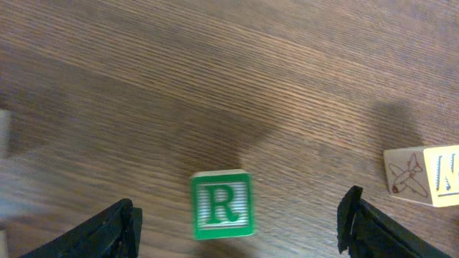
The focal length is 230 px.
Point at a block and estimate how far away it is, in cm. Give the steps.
Location: (224, 218)
Edges: (192, 206), (253, 201)
Span in pixels = √((253 − 192)² + (206 − 201)²) = 61 px
Real span ≈ 2.9 cm
Depth = focal length × real span ÷ span in pixels = 230 × 2.9 ÷ 61 = 10.9 cm
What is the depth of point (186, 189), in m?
0.143
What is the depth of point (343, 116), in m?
0.155
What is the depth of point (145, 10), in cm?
15.7
